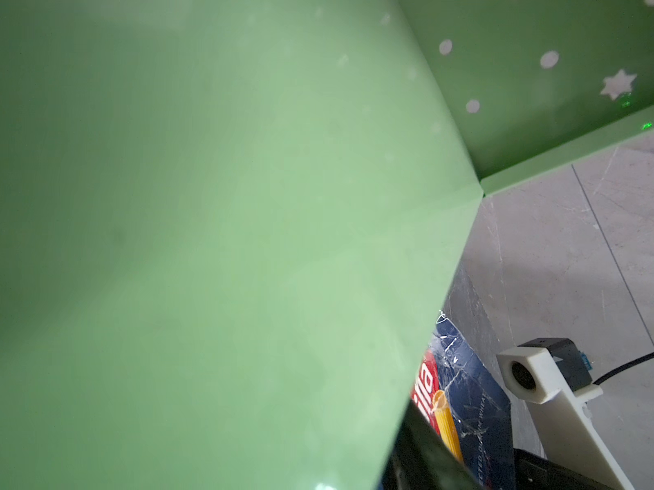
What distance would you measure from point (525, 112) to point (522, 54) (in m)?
0.022

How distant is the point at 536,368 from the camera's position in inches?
8.43

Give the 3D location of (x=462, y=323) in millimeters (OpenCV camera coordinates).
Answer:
(197, 106, 422)

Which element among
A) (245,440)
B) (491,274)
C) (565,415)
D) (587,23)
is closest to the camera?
(245,440)

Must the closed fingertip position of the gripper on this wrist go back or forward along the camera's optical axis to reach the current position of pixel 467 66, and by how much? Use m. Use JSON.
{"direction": "forward", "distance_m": 0.034}

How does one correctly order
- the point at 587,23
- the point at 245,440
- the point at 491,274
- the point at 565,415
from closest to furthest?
1. the point at 245,440
2. the point at 587,23
3. the point at 565,415
4. the point at 491,274

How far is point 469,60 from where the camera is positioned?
129 mm

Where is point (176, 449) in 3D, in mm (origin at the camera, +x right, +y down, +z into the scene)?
(-18, 23, 33)

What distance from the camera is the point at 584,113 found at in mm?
117

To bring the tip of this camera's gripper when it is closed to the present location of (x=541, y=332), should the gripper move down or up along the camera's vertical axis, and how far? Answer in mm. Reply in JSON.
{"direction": "down", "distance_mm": 99}

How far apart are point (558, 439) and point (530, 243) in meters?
0.349

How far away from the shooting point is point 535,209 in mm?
469

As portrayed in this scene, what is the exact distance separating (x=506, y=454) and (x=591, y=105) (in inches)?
10.44

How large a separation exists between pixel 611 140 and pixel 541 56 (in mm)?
42

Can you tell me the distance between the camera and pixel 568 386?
0.212 m

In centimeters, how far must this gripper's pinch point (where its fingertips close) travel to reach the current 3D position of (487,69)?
14.9

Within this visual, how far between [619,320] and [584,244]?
124 millimetres

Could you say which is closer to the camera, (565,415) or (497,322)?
(565,415)

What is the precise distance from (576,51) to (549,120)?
0.080ft

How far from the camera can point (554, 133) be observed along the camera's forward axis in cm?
12.4

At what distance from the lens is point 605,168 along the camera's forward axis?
409mm

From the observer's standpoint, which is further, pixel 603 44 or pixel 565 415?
pixel 565 415

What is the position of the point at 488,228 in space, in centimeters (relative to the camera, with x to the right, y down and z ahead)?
(28.8, -2.8, 51.3)

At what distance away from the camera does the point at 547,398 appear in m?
0.210

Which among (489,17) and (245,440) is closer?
(245,440)

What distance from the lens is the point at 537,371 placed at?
214mm

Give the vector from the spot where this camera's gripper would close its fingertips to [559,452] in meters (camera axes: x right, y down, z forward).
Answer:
(0.176, 0.095, 0.123)
